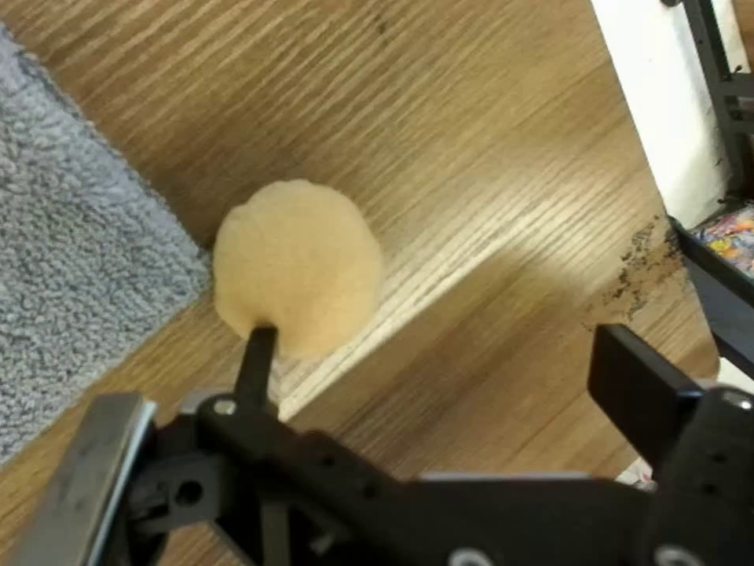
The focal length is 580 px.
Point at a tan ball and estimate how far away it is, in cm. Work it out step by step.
Position in the image: (297, 262)
Edge pixels: (298, 180), (298, 358)
Size in the image = 358 - 180 = 178 px
Physical size ~ 5.2 cm
Distance from the camera = focal length * physical size / size in the image = 580 * 5.2 / 178 = 16.9 cm
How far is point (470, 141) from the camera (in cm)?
19.8
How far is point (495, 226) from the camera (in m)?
0.21
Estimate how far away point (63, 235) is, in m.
0.15
